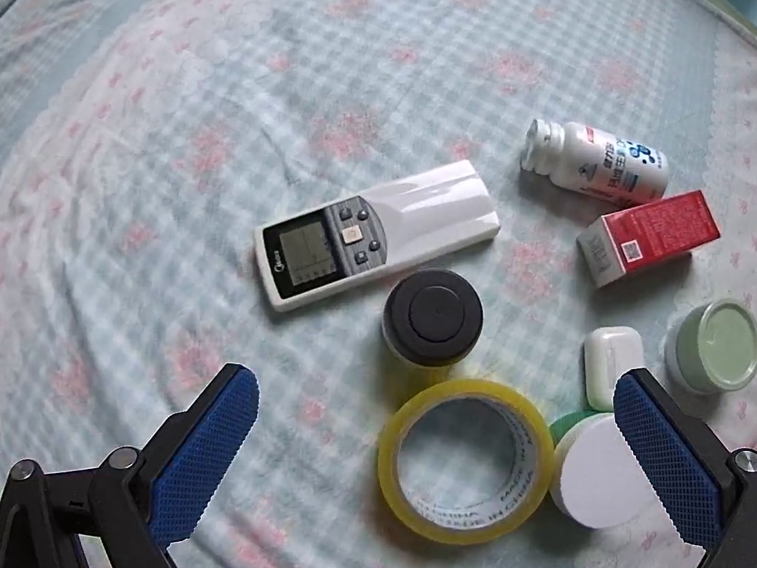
Q: Is pulling the pale green jar located at (713, 345) to the right in the photo a way to move it away from the white remote?
A: Yes
Q: To push the white remote away from the white-lidded jar located at (600, 476), which side of the white remote does my hand go on, right or left, from the camera's view?
A: Right
Q: Sliding a ruler held flat across the picture from its top edge downward, which of the yellow tape roll or the pale green jar located at (713, 345) does the ruler reach first?
A: The pale green jar
